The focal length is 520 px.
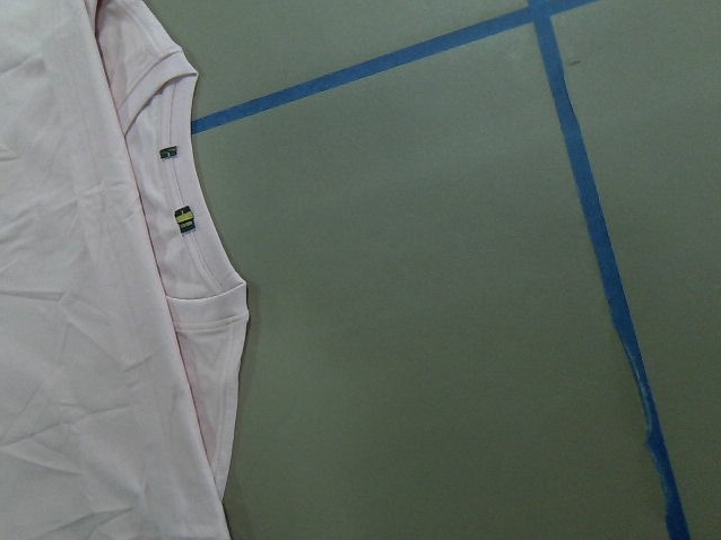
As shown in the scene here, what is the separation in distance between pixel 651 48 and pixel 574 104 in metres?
0.051

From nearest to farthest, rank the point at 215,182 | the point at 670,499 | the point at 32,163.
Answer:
the point at 670,499, the point at 215,182, the point at 32,163

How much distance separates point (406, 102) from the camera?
1.079ft

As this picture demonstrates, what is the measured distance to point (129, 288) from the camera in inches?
14.34

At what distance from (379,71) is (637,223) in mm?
180

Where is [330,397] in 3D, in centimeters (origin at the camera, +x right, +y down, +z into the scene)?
(-1.9, 8.0, 32.8)

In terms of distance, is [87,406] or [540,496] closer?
[540,496]

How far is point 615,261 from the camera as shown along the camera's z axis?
0.293m

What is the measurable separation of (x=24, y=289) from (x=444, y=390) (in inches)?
12.39

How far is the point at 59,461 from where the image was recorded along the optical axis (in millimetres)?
367

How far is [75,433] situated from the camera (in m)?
0.367

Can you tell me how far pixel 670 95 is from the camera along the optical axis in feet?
0.955

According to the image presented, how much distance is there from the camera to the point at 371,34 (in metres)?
0.338

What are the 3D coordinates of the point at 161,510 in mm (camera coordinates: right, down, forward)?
(-133, 160, 348)

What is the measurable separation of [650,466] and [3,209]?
1.541 feet

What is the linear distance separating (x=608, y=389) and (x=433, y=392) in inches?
3.82

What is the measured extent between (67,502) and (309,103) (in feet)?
1.052

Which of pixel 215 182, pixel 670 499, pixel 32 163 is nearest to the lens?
pixel 670 499

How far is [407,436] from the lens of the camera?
1.031 feet

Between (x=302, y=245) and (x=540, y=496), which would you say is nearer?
(x=540, y=496)

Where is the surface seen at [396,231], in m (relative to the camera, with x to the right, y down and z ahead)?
(0.022, -0.024, 0.325)

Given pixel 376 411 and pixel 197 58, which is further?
pixel 197 58

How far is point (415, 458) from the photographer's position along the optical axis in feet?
1.025
